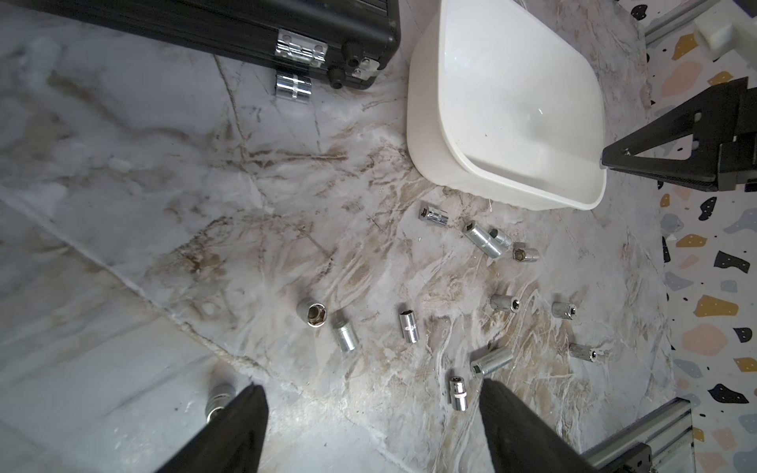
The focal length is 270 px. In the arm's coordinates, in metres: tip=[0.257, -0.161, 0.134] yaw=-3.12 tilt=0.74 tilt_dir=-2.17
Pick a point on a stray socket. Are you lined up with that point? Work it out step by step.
Stray socket: pixel (293, 86)
Where the gripper would land if lowered vertically: (298, 333)
Offset right in the picture ≈ -0.013 m
Offset up in the picture ≈ 0.173 m
Picture right, in the arm's axes = (cos(yaw), sin(yaw)) = (cos(-3.12), sin(-3.12)) = (-1.000, -0.022)
Picture up, in the arm's axes = (-sin(yaw), cos(yaw)) = (0.022, -1.000)
Move = offset right × picture right + offset up × picture up = -0.013 × (-1.000, -0.022) + 0.173 × (0.022, -1.000) = (0.017, -0.173) m
New position = tip + move = (0.257, -0.161) + (0.017, -0.173) = (0.274, -0.334) m
Distance to move = √(0.017² + (-0.173)²) = 0.174 m
Lined up (within 0.02 m)? 0.174 ≥ 0.02, so no
